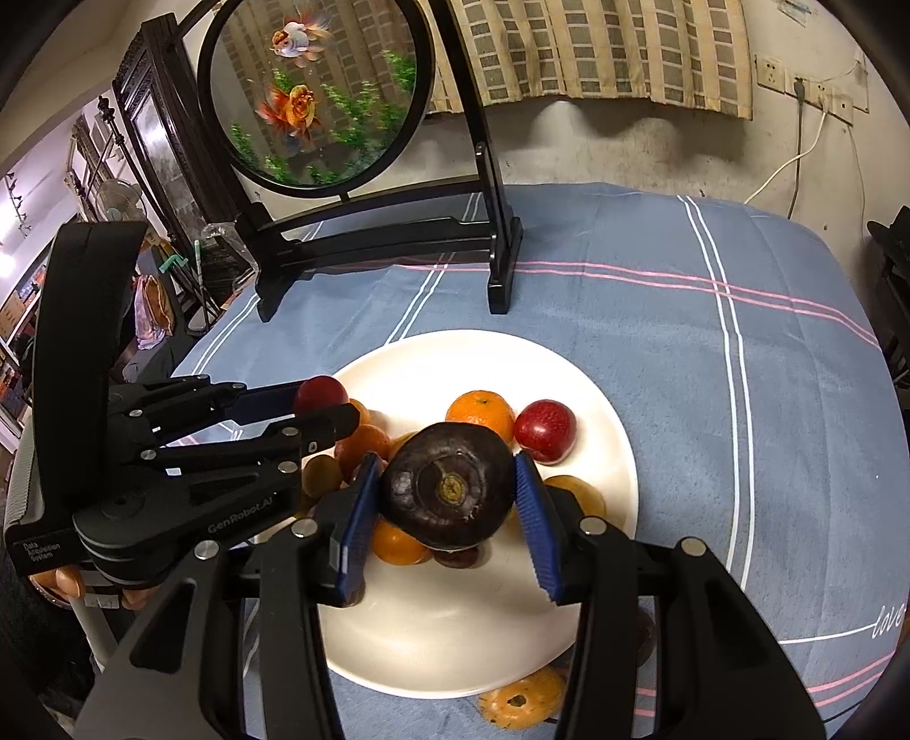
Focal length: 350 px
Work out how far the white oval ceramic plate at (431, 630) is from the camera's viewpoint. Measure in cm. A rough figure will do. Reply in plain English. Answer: The white oval ceramic plate at (431, 630) appears at a camera distance of 17 centimetres.
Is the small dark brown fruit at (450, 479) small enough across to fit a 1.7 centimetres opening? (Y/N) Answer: N
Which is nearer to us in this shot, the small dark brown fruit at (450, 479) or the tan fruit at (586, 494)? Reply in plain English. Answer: Of the small dark brown fruit at (450, 479) and the tan fruit at (586, 494), the camera is closer to the small dark brown fruit.
